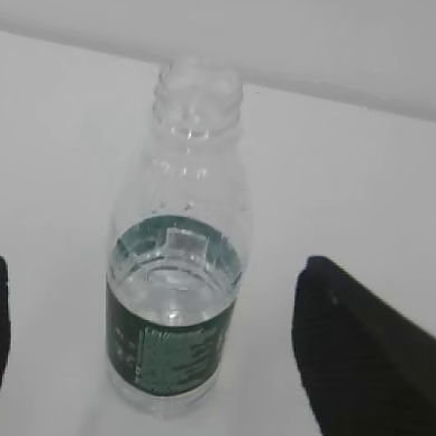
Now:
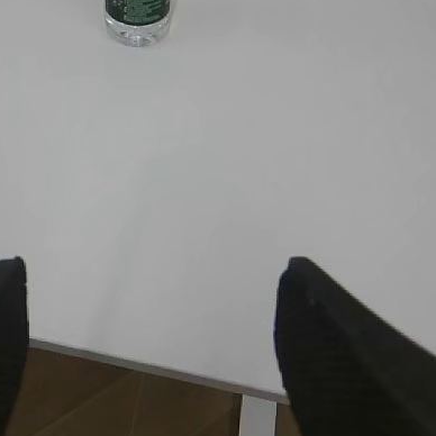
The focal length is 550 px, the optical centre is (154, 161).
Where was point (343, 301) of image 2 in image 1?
on the gripper
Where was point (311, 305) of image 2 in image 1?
on the gripper
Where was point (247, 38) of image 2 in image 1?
hidden
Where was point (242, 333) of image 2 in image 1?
out of view
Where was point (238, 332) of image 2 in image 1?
out of view
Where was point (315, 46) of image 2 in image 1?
out of view
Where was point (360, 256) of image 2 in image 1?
out of view
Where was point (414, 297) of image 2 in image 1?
out of view
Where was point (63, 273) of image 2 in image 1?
out of view
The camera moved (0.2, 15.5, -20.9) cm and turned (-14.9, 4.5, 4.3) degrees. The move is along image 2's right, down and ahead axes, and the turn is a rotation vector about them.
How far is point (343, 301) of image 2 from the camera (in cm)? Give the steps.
Same point in image 1: it moves with the camera, so can't triangulate
Estimated depth ≈ 9.6 cm
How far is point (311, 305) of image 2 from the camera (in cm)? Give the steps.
Same point in image 1: it moves with the camera, so can't triangulate
Estimated depth ≈ 9.6 cm
